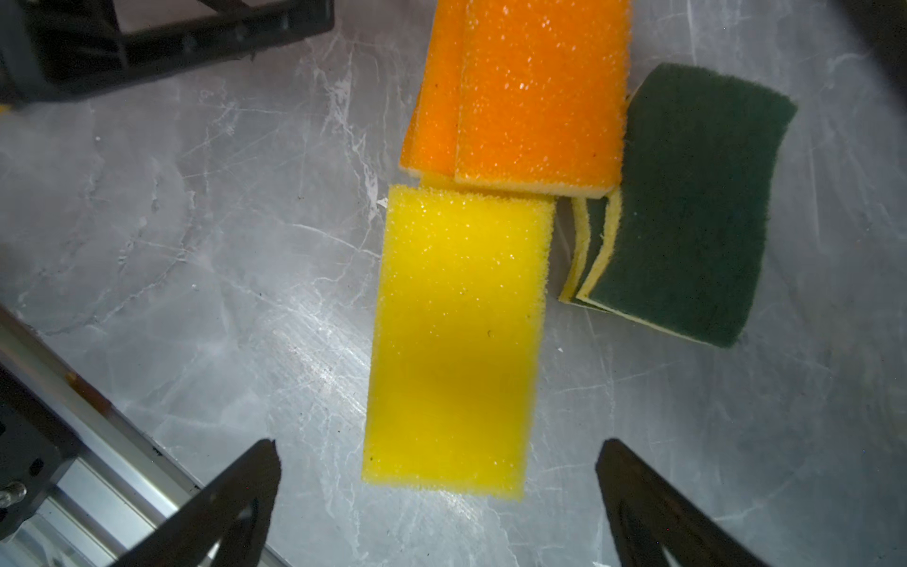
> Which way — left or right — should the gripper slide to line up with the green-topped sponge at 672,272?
Right
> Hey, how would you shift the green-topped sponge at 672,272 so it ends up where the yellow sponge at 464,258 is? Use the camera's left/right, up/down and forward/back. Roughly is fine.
Left 0.09 m; up 0.01 m; back 0.01 m
